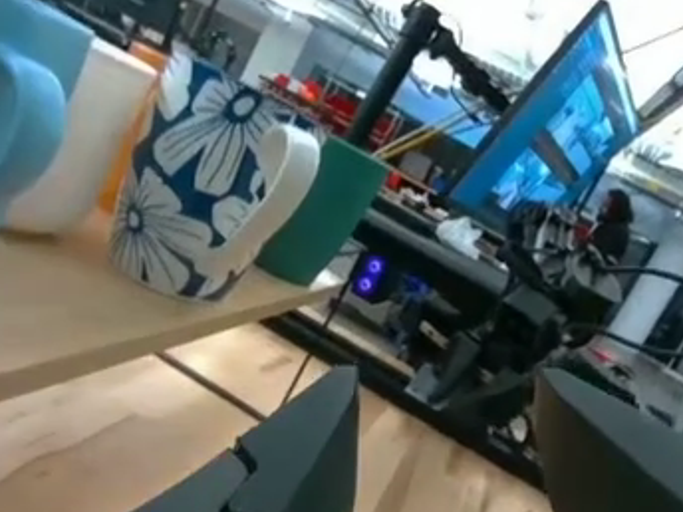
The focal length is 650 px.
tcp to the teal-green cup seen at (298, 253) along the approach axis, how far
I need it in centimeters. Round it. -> 34 cm
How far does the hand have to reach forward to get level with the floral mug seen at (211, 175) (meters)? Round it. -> 0.21 m
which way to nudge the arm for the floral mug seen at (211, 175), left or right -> left
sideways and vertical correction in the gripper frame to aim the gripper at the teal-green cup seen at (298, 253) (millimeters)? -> 76 mm left / 80 mm down
